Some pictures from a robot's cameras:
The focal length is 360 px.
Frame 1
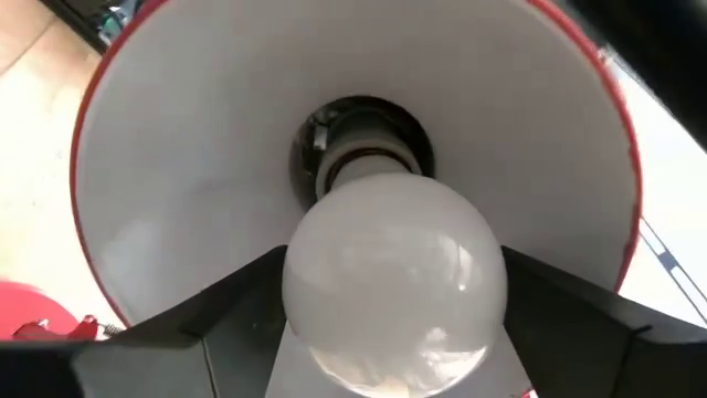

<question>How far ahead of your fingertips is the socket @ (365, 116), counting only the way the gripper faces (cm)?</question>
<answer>2</answer>
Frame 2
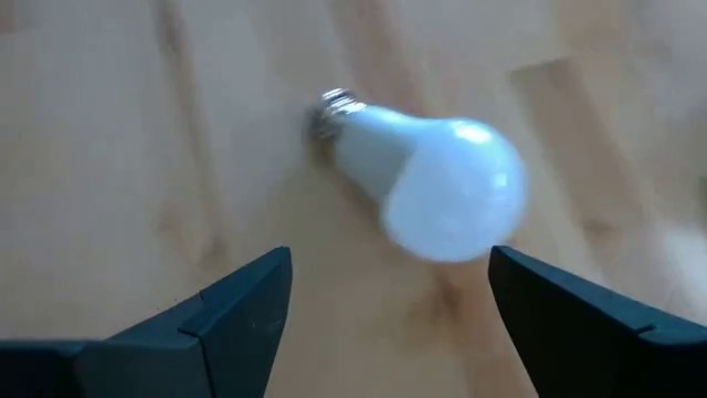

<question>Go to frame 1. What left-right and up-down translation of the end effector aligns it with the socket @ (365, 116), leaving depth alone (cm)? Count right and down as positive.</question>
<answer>-1, -4</answer>
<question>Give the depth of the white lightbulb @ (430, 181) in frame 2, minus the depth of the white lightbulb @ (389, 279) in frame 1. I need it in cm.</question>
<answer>5</answer>
